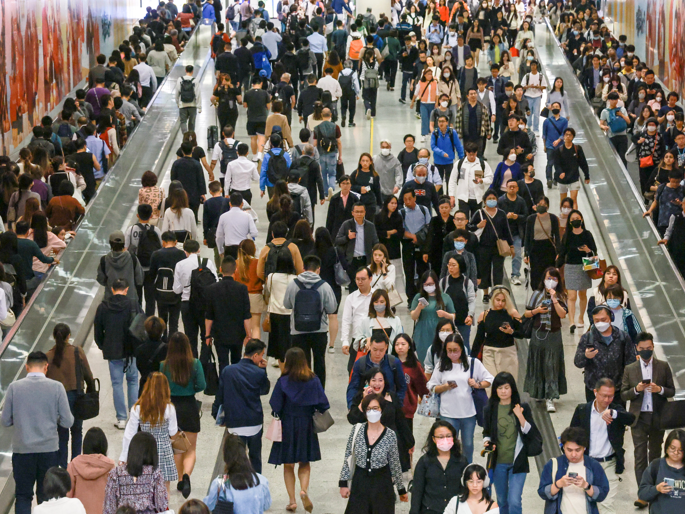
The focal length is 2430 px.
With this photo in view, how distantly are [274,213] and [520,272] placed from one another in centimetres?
437

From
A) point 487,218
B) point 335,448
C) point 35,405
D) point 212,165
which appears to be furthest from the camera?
point 212,165

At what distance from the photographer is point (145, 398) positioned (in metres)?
16.6

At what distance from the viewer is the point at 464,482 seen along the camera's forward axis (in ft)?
48.7

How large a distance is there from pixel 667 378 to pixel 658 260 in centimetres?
886

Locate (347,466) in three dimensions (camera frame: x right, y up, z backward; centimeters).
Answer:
(3, -142, -1650)

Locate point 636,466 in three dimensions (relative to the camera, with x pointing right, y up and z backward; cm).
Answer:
(233, -166, -1920)

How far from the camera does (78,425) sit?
1866 centimetres

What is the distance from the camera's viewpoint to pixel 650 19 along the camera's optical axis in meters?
62.1

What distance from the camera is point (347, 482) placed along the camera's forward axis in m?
17.1

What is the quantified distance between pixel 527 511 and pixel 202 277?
4.28 m

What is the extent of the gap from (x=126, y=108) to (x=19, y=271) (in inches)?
615

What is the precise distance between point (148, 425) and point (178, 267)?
5.68m

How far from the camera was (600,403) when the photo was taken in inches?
693

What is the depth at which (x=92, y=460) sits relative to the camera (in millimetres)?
15460

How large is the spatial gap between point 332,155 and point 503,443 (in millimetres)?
16154

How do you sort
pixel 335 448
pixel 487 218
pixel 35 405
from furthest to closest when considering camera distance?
pixel 487 218 > pixel 335 448 > pixel 35 405

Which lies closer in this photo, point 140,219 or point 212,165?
point 140,219

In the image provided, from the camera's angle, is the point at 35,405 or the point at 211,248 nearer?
the point at 35,405

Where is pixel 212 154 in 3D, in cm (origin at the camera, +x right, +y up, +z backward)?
(-198, 156, -3701)

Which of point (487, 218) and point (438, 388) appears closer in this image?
point (438, 388)

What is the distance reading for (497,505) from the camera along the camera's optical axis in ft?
51.4

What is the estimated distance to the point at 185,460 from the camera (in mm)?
18289
